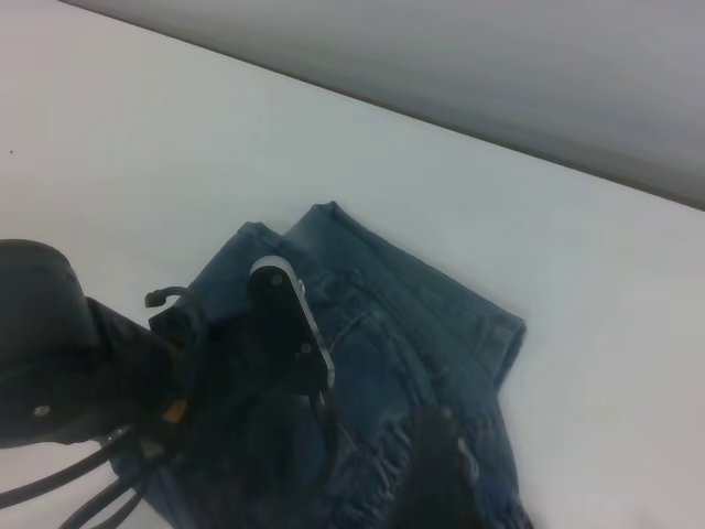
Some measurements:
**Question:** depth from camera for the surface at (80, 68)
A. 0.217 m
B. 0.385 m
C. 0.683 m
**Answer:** C

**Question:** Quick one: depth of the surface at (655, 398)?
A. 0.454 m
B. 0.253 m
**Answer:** A

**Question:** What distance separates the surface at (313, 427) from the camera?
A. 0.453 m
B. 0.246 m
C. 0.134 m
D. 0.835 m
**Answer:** A

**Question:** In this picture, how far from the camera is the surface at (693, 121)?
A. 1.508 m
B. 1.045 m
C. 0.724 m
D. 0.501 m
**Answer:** D

